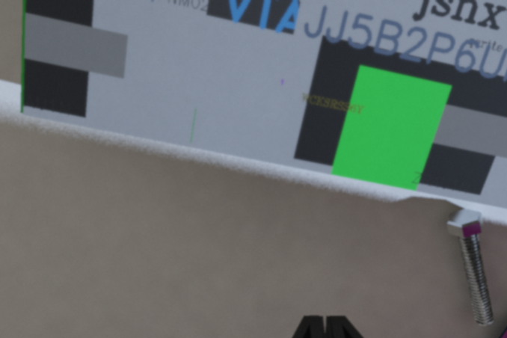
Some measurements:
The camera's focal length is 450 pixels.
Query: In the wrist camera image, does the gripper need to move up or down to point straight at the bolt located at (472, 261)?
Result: Needs to go up.
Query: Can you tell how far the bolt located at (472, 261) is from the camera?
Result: Depth: 11.7 centimeters.
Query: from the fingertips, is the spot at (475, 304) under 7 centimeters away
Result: Yes
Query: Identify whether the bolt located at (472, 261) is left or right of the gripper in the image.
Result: From what I can see, right.
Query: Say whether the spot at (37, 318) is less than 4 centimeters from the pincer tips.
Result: No
